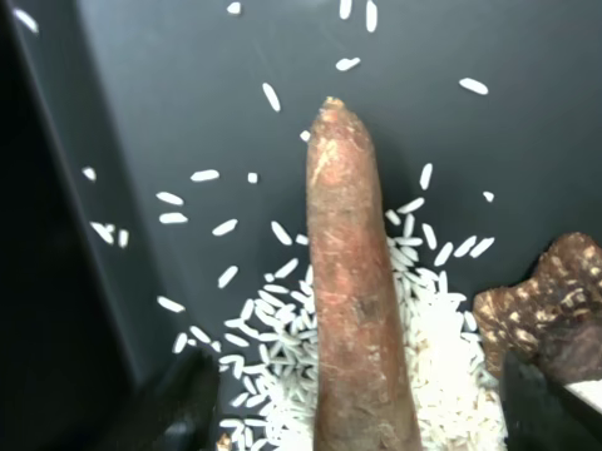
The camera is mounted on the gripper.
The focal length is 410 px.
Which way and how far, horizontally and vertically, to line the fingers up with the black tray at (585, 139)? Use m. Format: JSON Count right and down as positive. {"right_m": 0.060, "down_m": -0.046}
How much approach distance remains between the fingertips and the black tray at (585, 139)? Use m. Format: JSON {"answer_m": 0.033}
